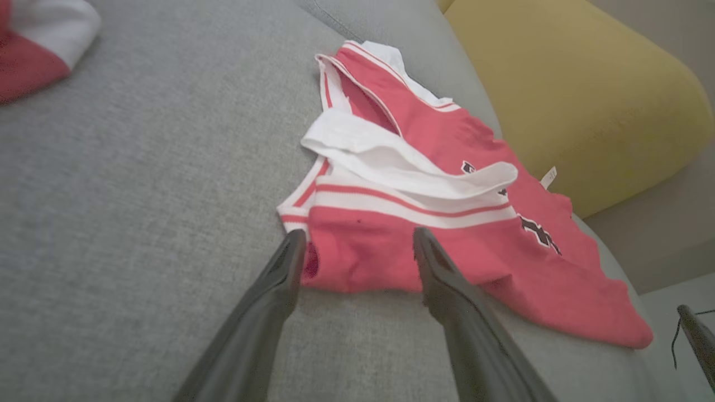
Question: What distance is pixel x=226, y=191 from the camera at? No need to be exact.
Answer: 117 millimetres

Question: Can you measure pixel x=421, y=181 to pixel x=61, y=352? No need to be exact.
Answer: 166 millimetres

Question: Of pixel x=468, y=27 and pixel x=61, y=320, which one is farther from the camera?
Answer: pixel x=468, y=27

